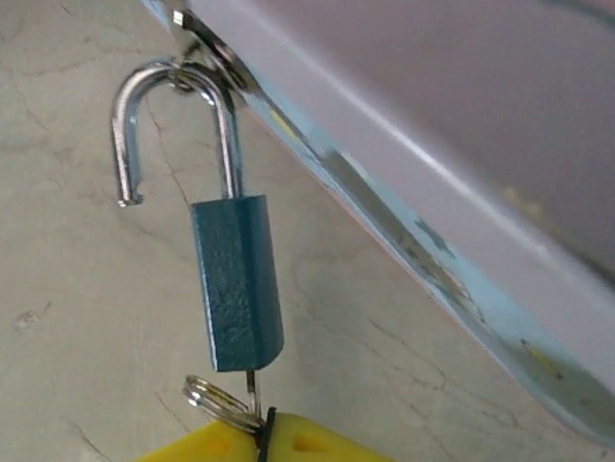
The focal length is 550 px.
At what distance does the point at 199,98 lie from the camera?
145 millimetres

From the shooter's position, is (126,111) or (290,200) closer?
(126,111)

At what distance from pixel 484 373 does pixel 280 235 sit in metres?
0.050

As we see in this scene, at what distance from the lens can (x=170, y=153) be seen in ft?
0.462

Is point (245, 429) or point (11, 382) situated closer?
point (245, 429)

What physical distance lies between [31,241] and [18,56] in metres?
0.071

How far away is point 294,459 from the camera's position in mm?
75

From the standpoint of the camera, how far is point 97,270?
13.4 cm

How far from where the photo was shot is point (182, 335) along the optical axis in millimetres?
120

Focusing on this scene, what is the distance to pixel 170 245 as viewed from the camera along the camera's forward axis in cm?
13.0

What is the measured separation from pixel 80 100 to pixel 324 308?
0.327 feet

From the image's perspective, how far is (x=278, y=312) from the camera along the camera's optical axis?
3.09 inches

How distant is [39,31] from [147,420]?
0.444 feet

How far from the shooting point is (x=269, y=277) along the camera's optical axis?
77 mm

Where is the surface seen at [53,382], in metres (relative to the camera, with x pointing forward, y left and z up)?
(0.125, 0.060, -0.036)

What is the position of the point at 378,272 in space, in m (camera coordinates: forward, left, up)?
(0.114, -0.014, -0.008)

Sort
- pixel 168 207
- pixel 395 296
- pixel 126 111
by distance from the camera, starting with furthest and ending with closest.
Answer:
pixel 168 207
pixel 395 296
pixel 126 111

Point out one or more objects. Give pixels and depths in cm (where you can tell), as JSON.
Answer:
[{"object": "small key ring", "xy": [212, 392]}, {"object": "padlock", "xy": [236, 282], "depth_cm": 7.5}]
